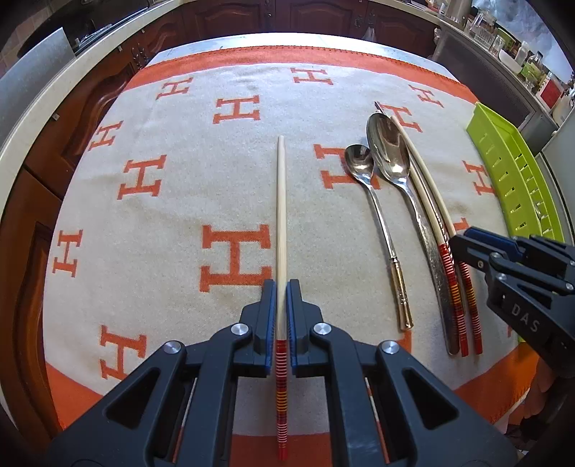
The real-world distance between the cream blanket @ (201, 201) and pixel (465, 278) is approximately 0.208 meters.
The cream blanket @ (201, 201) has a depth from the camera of 0.151 meters.
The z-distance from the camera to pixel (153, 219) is 0.145 meters.
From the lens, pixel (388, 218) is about 0.147 meters away.
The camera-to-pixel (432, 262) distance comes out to 0.132 meters.
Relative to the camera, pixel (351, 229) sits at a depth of 0.144 meters.
